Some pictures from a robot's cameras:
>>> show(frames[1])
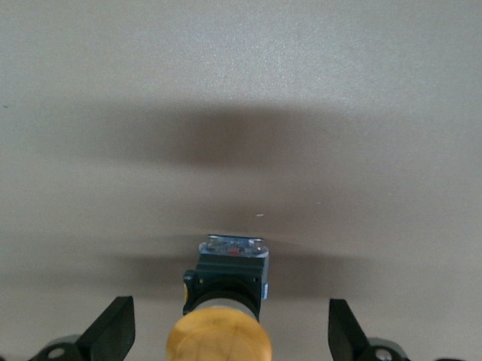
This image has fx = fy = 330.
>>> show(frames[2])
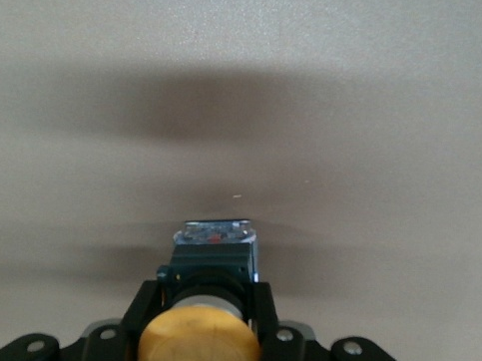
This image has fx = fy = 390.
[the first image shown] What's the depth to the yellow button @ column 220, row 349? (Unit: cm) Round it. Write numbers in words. Twelve centimetres.
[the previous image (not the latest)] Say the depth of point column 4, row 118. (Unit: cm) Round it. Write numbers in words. Eighteen centimetres.
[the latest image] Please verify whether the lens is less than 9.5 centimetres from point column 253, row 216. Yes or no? No.
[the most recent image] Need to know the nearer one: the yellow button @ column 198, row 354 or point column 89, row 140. The yellow button @ column 198, row 354.
